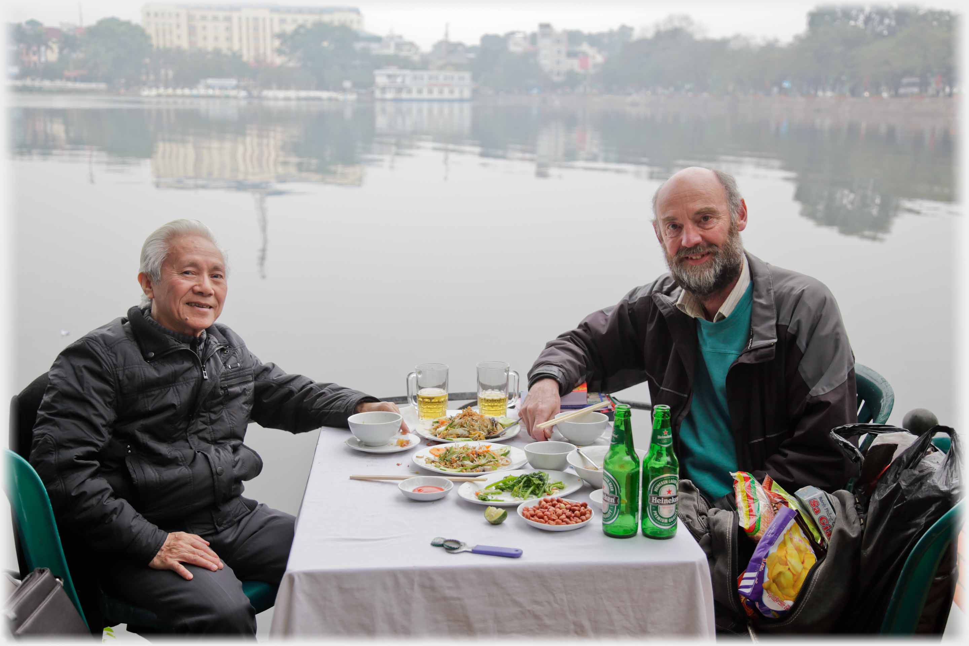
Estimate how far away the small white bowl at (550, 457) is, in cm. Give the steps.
Edge pixels: (525, 445), (574, 449)
True size ≈ 11.3 cm
Size in the image = √((574 − 525)² + (449 − 445)²) = 49 px
Focal length ≈ 790 px
Distance = focal length × true size / size in the image = 790 × 11.3 / 49 = 182.2 cm
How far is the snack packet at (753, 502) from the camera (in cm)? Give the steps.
Edge pixels: (743, 471), (756, 541)
True size ≈ 15.6 cm
Size in the image = √((756 − 743)² + (541 − 471)²) = 71 px
Distance = focal length × true size / size in the image = 790 × 15.6 / 71 = 173.6 cm
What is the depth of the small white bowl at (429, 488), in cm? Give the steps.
Edge pixels: (398, 488), (452, 488)
True size ≈ 11.4 cm
Size in the image = 452 − 398 = 54 px
Distance = focal length × true size / size in the image = 790 × 11.4 / 54 = 166.8 cm
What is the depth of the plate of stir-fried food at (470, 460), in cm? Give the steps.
Edge pixels: (413, 457), (526, 457)
True size ≈ 26.7 cm
Size in the image = 526 − 413 = 113 px
Distance = focal length × true size / size in the image = 790 × 26.7 / 113 = 186.7 cm
